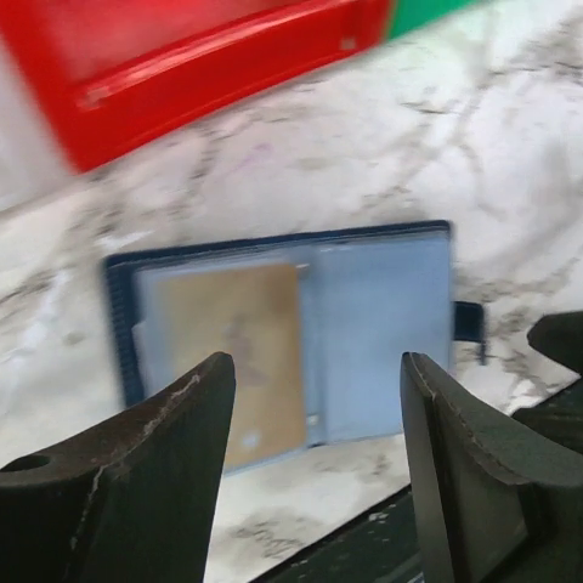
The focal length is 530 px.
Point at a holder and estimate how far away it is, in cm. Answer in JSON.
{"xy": [378, 328], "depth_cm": 24.6}
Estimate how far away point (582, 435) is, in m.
0.133
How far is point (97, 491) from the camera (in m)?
0.064
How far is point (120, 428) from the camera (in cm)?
8.9
